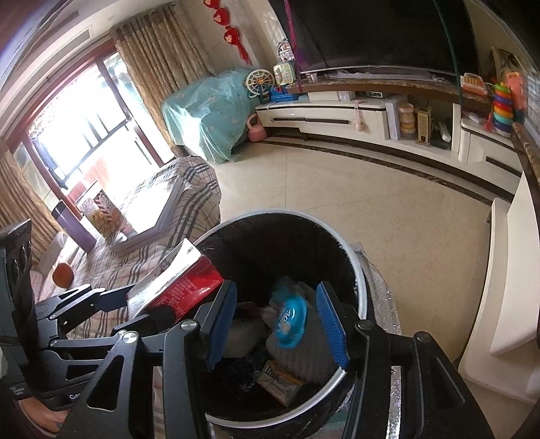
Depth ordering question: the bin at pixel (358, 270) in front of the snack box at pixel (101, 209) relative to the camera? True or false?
true
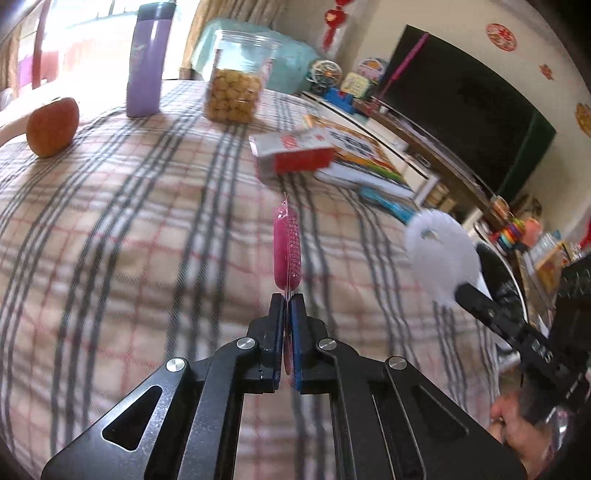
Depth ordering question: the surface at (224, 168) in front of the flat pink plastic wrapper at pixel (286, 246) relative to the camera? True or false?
false
